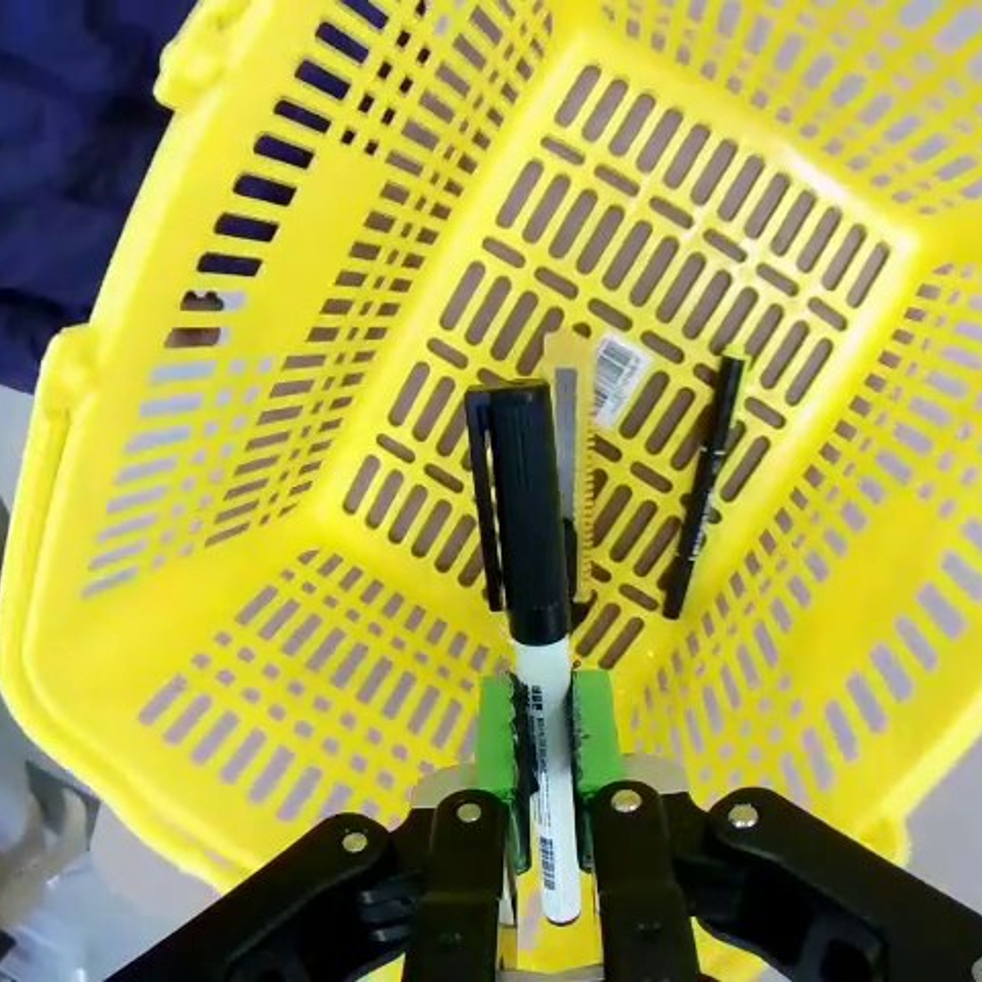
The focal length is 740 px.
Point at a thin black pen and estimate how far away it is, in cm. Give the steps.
Pixel: (700, 494)
Edges: (672, 619), (737, 359)
Span in pixels = sqrt((737 - 672)**2 + (619 - 359)**2) = 268 px
True span ~ 12.8 cm
Depth = focal length * true span / span in pixels = 740 * 12.8 / 268 = 35.3 cm
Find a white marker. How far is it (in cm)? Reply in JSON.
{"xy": [532, 612], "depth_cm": 13.4}
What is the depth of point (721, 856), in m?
0.097
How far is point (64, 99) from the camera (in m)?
0.268
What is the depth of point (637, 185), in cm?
30.4
